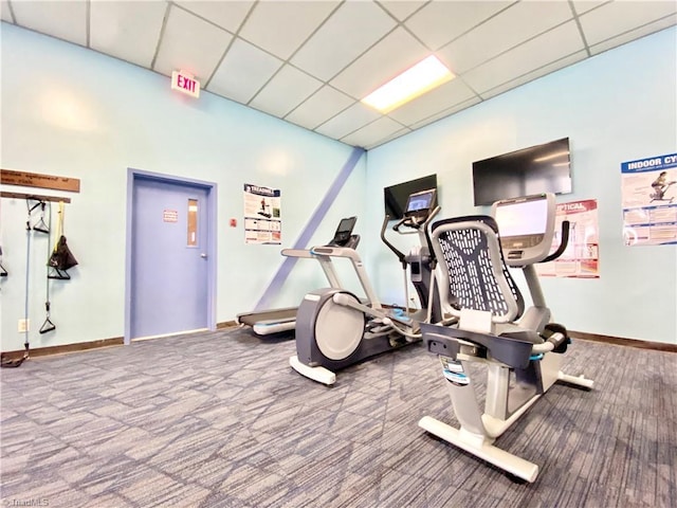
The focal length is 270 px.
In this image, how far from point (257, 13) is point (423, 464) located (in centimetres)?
367

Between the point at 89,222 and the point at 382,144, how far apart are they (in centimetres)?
472

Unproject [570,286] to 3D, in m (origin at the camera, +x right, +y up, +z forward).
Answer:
(2.74, -0.38, 3.22)

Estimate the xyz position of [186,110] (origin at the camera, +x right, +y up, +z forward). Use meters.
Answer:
(-1.98, 1.87, 3.56)

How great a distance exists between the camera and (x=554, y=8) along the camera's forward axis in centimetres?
252

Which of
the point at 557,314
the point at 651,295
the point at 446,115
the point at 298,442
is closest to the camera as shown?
the point at 298,442

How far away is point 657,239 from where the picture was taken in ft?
8.91

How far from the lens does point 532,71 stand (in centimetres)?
335

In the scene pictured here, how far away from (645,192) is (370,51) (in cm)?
322

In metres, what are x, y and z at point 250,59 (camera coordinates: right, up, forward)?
(-1.02, 2.25, 3.16)

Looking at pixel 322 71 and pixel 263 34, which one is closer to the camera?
pixel 263 34

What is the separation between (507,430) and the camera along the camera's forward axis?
1.48 metres

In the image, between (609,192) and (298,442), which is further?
(609,192)

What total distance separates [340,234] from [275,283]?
1.54 metres

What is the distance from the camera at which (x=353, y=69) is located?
3.30 m

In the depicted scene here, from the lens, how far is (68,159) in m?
2.82

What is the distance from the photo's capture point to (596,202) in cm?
306

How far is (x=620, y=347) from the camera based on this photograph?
285 cm

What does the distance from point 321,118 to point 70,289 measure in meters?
3.93

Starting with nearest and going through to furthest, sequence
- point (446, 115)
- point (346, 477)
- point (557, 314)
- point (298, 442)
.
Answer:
point (346, 477) < point (298, 442) < point (557, 314) < point (446, 115)

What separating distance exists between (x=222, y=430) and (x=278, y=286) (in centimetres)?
292

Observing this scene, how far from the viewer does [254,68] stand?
3.30m

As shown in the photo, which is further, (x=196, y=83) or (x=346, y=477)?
(x=196, y=83)
